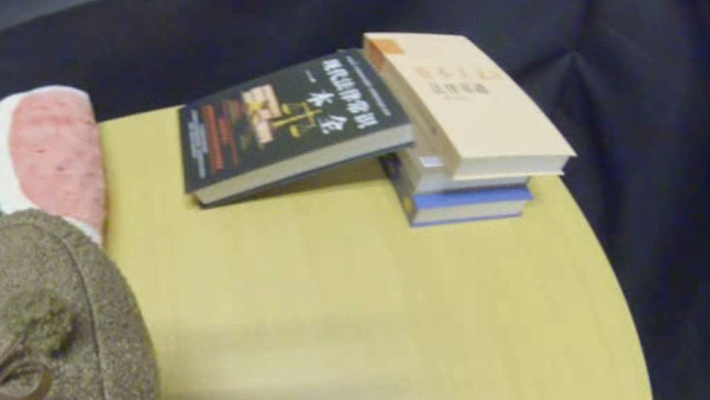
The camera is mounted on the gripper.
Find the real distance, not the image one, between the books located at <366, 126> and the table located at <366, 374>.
28.8 cm

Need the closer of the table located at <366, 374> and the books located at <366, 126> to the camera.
the table

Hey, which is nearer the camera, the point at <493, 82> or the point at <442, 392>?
the point at <442, 392>

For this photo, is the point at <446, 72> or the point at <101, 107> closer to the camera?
the point at <446, 72>

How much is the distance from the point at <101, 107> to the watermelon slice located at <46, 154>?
33.7 cm

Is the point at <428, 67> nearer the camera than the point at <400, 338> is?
no

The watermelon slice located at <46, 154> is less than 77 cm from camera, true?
yes

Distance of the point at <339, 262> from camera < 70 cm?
yes

